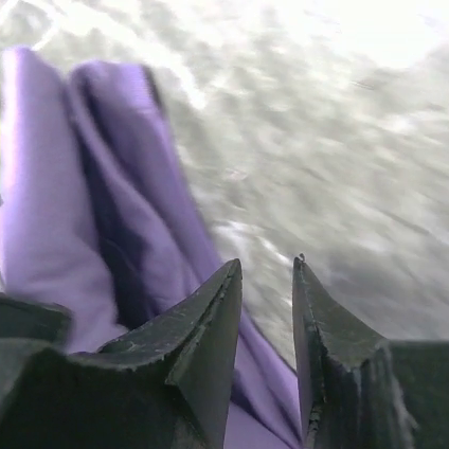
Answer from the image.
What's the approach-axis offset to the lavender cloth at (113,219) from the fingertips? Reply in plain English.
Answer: About 1.8in, forward only.
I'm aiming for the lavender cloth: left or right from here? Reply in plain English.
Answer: Pretty sure it's left.
